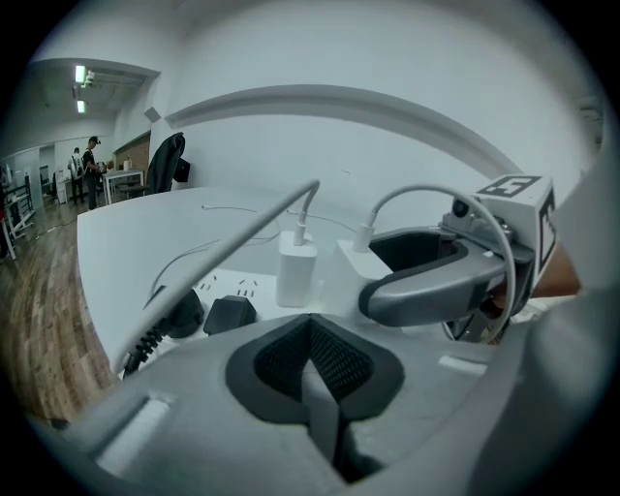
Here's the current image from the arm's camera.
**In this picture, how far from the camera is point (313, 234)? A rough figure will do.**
About 15 inches.

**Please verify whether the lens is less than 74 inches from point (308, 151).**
yep

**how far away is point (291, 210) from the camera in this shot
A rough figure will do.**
21 inches, roughly.

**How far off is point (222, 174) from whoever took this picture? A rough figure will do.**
About 49 inches from the camera.

